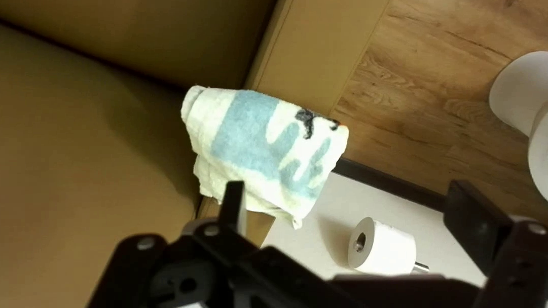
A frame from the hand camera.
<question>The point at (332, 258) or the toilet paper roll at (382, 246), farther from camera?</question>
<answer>the point at (332, 258)</answer>
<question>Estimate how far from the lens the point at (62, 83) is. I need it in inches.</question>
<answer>23.6 in</answer>
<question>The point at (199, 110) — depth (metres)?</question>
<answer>0.402 m</answer>
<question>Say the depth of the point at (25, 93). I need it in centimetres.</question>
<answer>55.1 cm</answer>
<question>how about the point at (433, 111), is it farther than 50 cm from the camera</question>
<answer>yes</answer>
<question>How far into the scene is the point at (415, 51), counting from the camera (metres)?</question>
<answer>1.083 m</answer>
